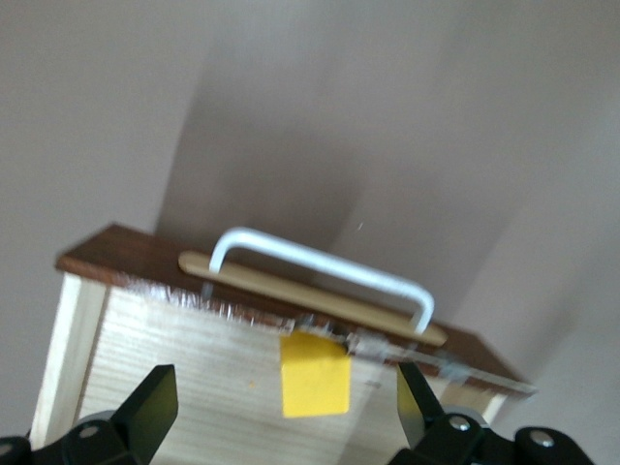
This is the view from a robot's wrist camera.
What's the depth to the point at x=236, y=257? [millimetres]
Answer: 401 millimetres
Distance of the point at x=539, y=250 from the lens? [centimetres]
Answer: 43.2 centimetres
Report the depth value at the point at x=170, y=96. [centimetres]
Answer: 34.7 centimetres
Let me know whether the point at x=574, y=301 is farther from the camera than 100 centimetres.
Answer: no
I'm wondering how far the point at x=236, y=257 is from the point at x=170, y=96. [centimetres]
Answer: 17.0 centimetres
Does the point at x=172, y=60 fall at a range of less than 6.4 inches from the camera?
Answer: no
